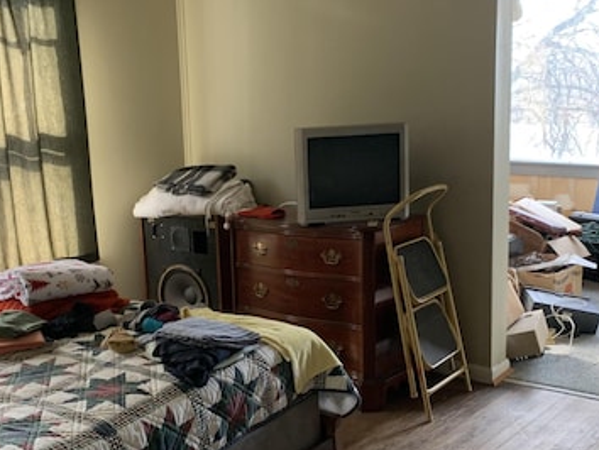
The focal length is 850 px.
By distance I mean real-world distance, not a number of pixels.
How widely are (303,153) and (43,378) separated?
1.71 metres

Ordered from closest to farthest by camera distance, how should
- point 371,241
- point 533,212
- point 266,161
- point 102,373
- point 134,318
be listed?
1. point 102,373
2. point 134,318
3. point 371,241
4. point 266,161
5. point 533,212

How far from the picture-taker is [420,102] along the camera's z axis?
413 cm

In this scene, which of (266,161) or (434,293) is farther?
(266,161)

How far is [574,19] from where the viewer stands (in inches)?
259

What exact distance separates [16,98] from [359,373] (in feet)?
6.70

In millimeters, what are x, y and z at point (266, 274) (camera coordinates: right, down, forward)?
(-163, 246, 4151)

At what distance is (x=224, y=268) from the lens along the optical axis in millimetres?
4314

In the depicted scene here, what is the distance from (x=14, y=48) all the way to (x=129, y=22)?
31.1 inches

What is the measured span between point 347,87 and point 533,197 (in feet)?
9.49

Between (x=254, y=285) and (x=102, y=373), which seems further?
(x=254, y=285)

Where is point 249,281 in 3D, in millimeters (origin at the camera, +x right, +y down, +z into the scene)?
(-252, 285, 4234)

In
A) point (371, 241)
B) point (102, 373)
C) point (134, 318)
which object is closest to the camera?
point (102, 373)

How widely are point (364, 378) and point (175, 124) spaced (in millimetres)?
1905

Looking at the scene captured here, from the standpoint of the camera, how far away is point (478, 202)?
160 inches

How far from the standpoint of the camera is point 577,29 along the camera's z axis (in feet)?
21.5

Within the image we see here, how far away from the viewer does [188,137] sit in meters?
4.97

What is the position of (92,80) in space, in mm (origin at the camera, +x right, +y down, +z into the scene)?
(-1074, -748, 4366)

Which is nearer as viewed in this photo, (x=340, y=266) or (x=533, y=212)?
(x=340, y=266)

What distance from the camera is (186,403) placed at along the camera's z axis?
2.40 meters

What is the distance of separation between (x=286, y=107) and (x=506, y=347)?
1698 millimetres

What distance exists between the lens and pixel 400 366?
4066 mm

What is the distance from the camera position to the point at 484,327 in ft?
13.7
